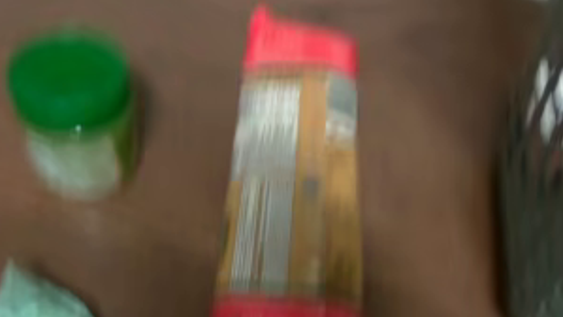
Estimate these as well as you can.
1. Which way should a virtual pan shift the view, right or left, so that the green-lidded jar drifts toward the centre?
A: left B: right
A
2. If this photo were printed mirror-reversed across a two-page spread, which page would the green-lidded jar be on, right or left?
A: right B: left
A
